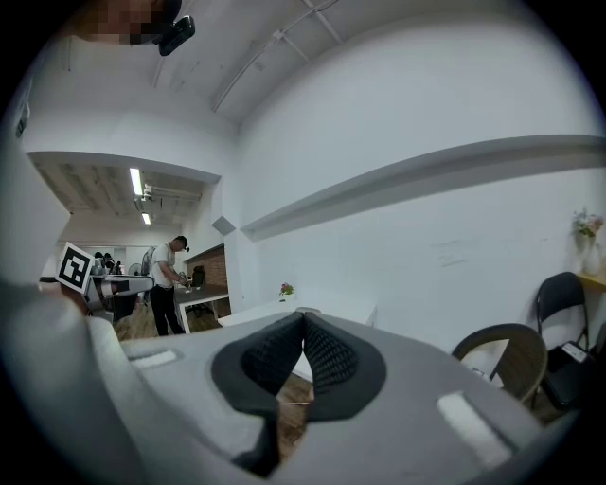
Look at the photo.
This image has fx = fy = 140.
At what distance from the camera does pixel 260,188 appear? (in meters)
1.25
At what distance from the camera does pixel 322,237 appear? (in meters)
1.03
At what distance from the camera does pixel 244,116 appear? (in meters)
1.63
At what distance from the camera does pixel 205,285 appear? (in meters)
2.31
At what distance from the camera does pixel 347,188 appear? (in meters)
0.85
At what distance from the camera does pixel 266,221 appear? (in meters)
1.36
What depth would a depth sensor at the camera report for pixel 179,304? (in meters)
1.26
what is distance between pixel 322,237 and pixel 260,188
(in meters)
0.73
